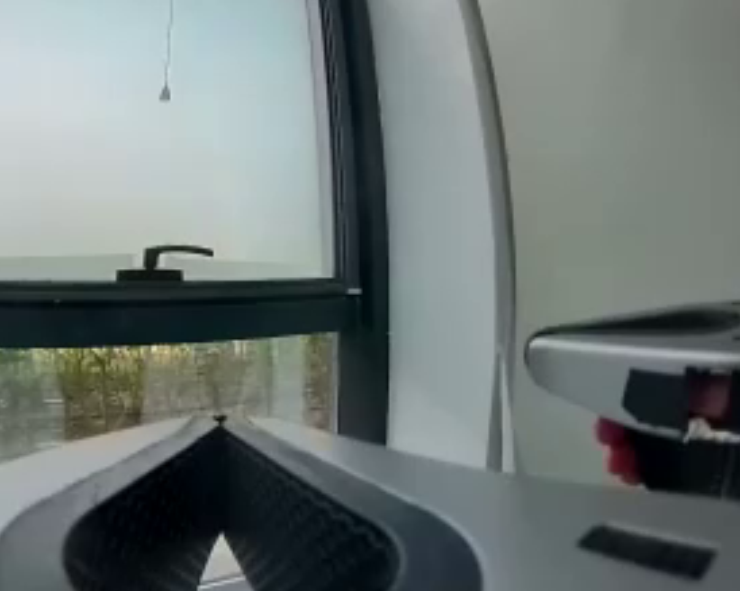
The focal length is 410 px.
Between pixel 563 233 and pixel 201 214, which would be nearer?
pixel 563 233

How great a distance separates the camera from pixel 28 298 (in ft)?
1.515

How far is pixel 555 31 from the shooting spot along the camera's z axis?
1.744ft

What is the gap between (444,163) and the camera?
0.738 meters

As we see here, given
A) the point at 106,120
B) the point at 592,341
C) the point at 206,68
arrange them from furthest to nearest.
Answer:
the point at 206,68 > the point at 106,120 > the point at 592,341

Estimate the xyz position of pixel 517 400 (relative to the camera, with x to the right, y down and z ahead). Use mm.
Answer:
(227, 160, 655)

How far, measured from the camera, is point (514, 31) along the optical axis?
1.904ft

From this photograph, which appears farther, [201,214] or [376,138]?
[376,138]

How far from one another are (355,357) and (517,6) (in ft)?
2.352

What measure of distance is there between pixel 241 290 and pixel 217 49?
1.670 feet

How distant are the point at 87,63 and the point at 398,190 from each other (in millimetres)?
659

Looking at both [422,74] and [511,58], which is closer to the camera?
[511,58]

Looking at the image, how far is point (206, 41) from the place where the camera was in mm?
691

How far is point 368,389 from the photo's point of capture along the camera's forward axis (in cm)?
88.2

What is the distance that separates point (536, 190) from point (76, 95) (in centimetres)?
77.0

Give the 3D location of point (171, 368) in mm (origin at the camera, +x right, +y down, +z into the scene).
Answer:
(-369, 152, 723)

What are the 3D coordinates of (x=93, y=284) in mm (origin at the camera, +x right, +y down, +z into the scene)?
(-421, -5, 534)

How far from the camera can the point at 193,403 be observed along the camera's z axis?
0.760 meters

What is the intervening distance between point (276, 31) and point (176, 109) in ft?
1.095

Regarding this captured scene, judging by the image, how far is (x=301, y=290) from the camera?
78.4 centimetres

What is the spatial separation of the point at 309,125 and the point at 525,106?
0.465 metres

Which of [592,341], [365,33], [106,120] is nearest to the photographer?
[592,341]

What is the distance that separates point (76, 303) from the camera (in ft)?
1.691
